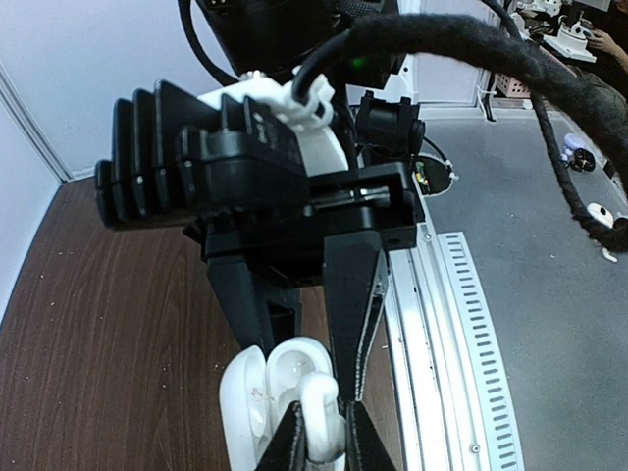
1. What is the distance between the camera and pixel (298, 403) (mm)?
approximately 88mm
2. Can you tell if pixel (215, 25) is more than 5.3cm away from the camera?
yes
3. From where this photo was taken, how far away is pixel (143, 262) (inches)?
approximately 18.2in
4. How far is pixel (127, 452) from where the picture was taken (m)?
approximately 0.300m
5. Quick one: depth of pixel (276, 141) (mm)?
approximately 67mm
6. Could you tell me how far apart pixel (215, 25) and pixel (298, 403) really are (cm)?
approximately 14.6cm
